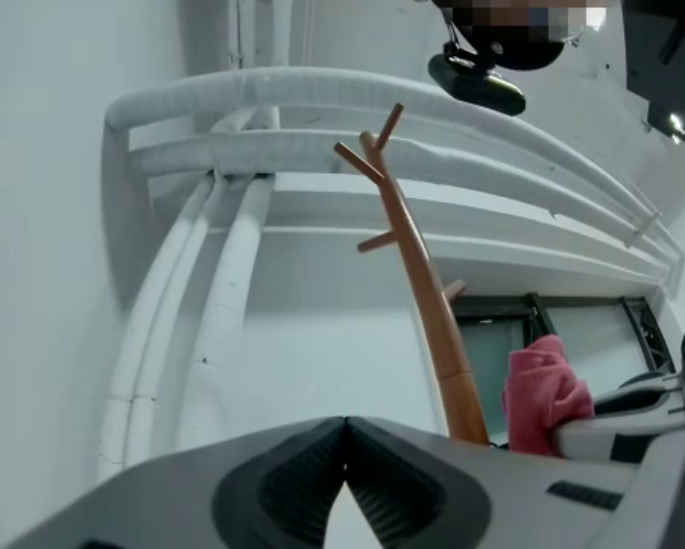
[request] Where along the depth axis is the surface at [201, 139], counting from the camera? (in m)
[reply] About 0.534 m.
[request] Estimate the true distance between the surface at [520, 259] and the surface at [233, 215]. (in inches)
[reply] About 46.8 in.
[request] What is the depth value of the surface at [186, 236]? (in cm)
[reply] About 48.6 cm.
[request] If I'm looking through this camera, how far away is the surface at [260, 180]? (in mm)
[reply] About 633 mm.
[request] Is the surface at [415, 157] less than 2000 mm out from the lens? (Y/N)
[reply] Y.
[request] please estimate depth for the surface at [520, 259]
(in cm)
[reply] About 91.9 cm.
